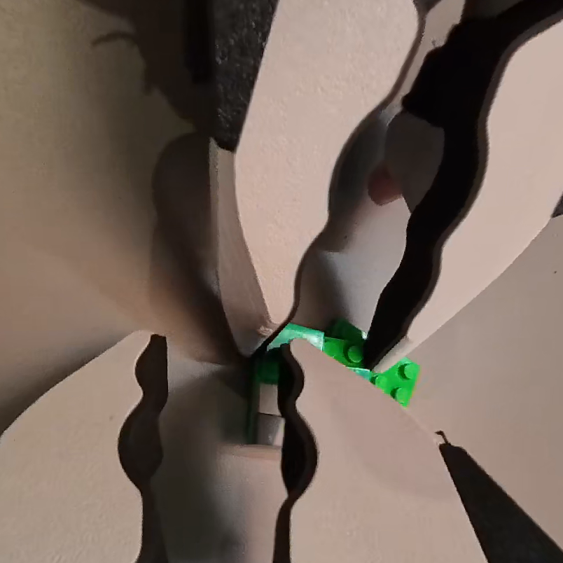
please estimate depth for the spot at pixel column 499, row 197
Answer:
13.4 centimetres
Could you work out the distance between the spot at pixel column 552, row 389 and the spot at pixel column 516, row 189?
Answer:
10.2 centimetres
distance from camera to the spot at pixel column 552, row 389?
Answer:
20.6 centimetres
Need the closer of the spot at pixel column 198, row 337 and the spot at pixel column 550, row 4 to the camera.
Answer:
the spot at pixel column 550, row 4
